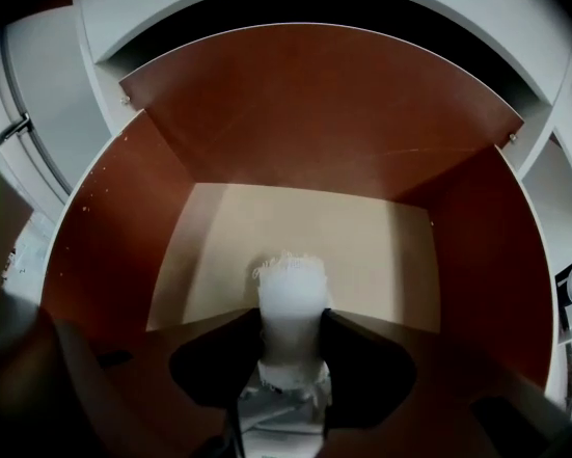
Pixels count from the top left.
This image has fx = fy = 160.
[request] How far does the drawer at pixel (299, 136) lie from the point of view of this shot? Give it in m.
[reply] about 0.106m
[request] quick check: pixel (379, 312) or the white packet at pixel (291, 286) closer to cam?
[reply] the white packet at pixel (291, 286)
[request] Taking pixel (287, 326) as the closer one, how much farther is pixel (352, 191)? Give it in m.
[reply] about 0.065m
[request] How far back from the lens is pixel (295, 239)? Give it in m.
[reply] about 0.138m
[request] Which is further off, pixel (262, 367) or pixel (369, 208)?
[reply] pixel (369, 208)
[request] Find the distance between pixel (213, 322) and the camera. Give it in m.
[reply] about 0.065m
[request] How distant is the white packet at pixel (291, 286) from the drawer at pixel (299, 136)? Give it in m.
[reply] about 0.102m
